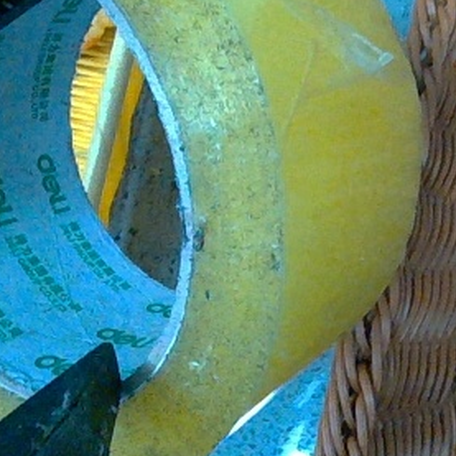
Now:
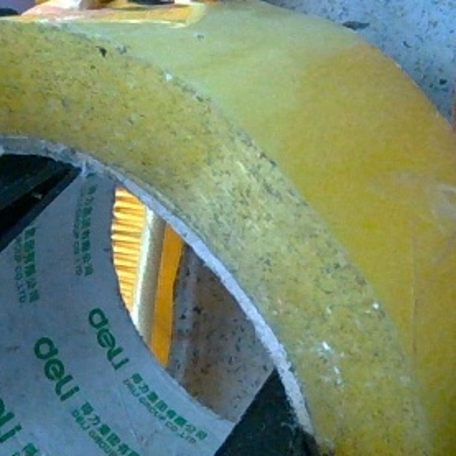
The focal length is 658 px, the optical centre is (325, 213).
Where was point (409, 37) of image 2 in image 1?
out of view
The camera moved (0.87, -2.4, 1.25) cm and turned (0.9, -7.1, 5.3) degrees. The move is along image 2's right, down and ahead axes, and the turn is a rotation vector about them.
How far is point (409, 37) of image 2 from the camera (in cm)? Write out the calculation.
Match in image 1: out of view, so can't triangulate
Depth by eye ≈ 27.9 cm
